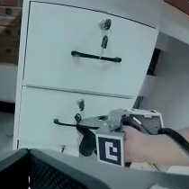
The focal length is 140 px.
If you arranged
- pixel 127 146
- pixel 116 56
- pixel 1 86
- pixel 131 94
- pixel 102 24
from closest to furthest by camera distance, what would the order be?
pixel 127 146, pixel 102 24, pixel 116 56, pixel 131 94, pixel 1 86

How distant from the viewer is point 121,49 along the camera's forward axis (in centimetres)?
32.2

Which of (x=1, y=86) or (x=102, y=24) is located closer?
(x=102, y=24)

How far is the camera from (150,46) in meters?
0.352

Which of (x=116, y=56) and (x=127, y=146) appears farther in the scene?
(x=116, y=56)

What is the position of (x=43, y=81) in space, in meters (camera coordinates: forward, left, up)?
(0.288, 0.109, 0.029)

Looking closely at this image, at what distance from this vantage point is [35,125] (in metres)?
0.346

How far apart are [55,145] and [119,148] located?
24.9cm

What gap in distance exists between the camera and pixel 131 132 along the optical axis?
0.261 meters

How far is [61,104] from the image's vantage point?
13.28 inches

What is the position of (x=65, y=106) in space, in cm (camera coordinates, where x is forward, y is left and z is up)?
(34.4, 7.1, -3.1)

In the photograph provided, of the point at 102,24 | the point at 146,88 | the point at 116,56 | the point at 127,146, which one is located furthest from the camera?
the point at 146,88

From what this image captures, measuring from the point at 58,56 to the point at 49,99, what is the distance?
109mm

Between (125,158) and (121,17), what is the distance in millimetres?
279

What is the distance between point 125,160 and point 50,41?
26.2 cm

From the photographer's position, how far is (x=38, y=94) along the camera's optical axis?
303mm

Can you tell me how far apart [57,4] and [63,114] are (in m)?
0.259

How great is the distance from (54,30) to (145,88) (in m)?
0.878

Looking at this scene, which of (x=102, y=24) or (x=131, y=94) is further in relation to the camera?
(x=131, y=94)

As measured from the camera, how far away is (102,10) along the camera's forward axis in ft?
0.904

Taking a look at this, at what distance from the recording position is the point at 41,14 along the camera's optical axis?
0.734 feet

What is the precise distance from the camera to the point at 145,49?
34.9 centimetres

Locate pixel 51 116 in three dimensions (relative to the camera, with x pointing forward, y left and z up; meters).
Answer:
(0.346, 0.107, -0.059)
